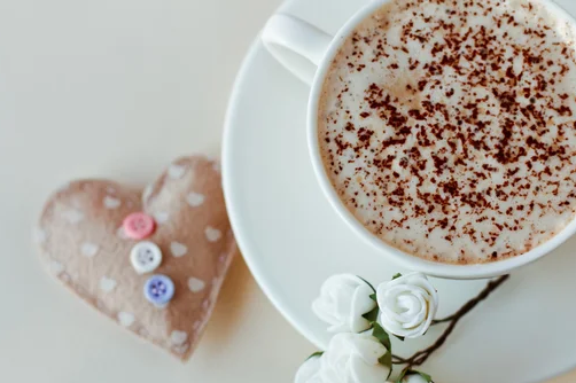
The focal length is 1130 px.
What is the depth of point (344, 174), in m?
0.334
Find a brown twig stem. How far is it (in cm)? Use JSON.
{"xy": [451, 326], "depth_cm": 36.3}
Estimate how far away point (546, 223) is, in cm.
32.8
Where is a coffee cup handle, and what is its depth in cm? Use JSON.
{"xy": [296, 45], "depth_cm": 33.1}
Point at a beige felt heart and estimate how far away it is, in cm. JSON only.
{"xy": [108, 250], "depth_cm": 40.0}
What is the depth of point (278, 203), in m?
0.369
